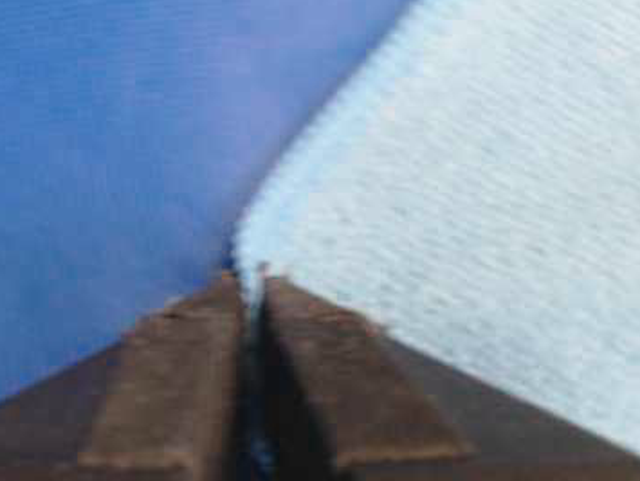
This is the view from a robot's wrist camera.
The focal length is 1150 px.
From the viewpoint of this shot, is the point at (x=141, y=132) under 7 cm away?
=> no
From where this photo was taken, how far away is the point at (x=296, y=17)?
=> roughly 16.2 cm
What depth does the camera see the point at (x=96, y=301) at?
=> roughly 14.9 cm
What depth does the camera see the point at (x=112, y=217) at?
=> roughly 15.2 cm
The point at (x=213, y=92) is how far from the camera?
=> roughly 15.8 cm
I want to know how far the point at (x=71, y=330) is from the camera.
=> roughly 14.7 cm
